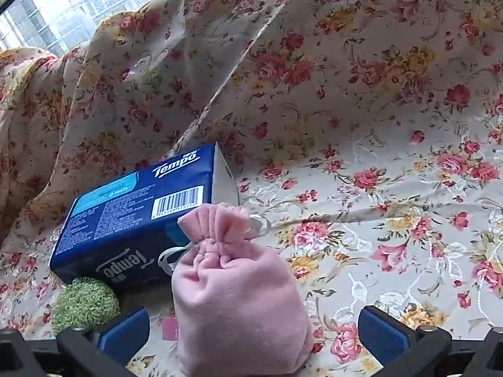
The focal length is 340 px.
Q1. Which would the camera see as farther away: the floral cloth at pixel (x=449, y=201) or the pink drawstring pouch at pixel (x=242, y=302)?
A1. the floral cloth

Q2. Find the true width of the pink drawstring pouch at pixel (x=242, y=302). Round it.
A2. about 3 in

Q3. Work out how far the floral cloth at pixel (x=449, y=201) is from the pink drawstring pouch at pixel (x=242, y=302). Round it.
A3. about 7 in

